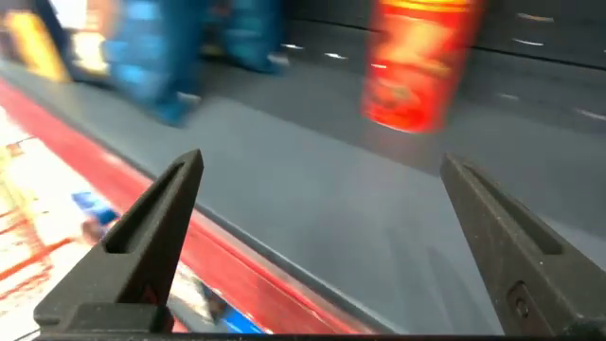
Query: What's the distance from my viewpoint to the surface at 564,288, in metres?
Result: 0.067 metres
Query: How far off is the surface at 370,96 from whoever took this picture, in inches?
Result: 12.8 inches
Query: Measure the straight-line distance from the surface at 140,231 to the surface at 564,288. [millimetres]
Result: 104 millimetres
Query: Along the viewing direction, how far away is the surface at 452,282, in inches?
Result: 7.3 inches
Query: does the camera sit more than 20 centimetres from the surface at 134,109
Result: yes
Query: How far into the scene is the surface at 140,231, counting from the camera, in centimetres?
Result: 8.5 centimetres
